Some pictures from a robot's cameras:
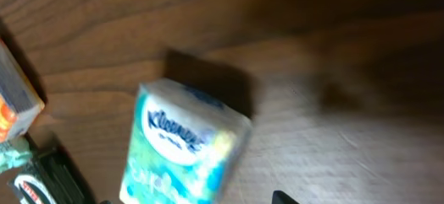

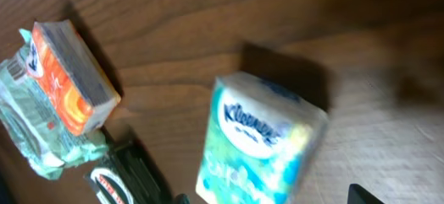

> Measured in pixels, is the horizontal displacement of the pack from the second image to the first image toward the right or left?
Left.
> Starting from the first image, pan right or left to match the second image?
Left.
